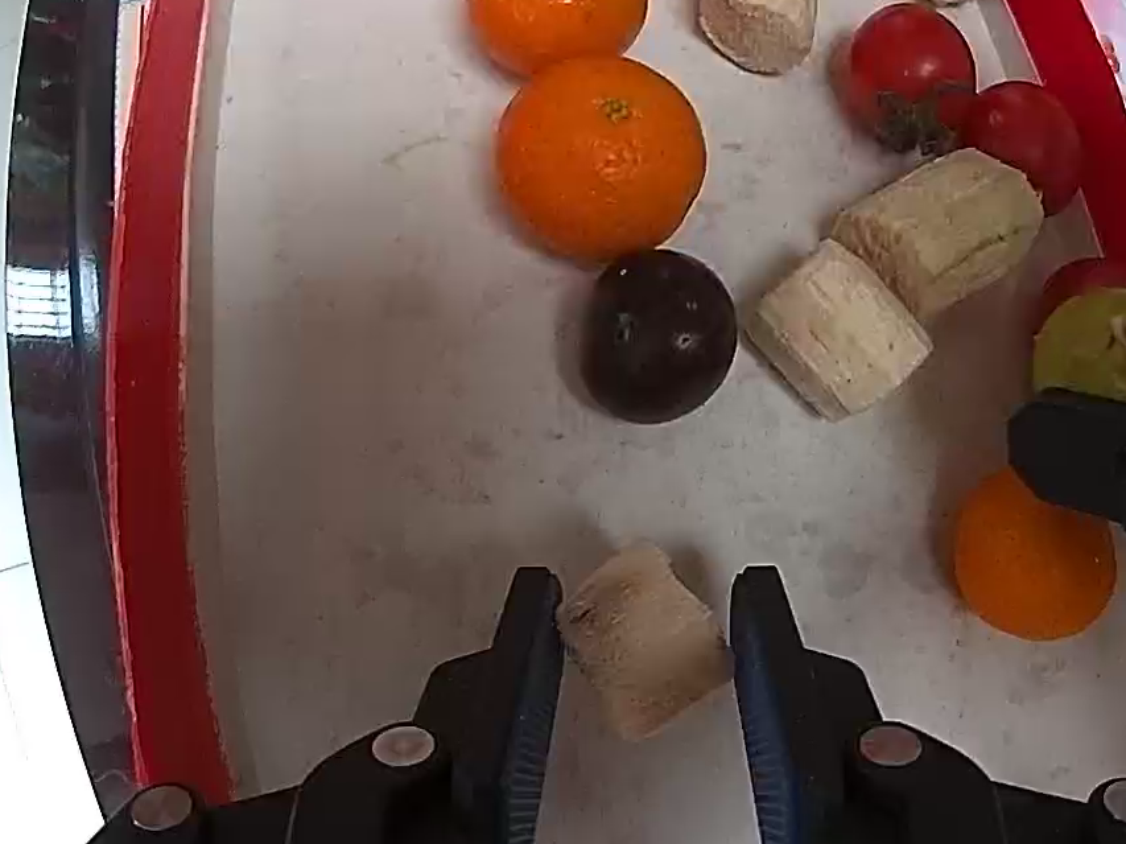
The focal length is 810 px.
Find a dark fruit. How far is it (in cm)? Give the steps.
Location: (658, 328)
Edges: (659, 250), (659, 422)
Span in pixels = 422 - 250 = 172 px
Real span ≈ 2.8 cm
Depth = focal length · real span / span in pixels = 810 · 2.8 / 172 = 13.2 cm
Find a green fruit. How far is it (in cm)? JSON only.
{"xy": [1113, 345], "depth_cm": 10.9}
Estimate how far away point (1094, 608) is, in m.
0.131
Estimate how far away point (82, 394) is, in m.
0.135
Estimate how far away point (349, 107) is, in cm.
14.9
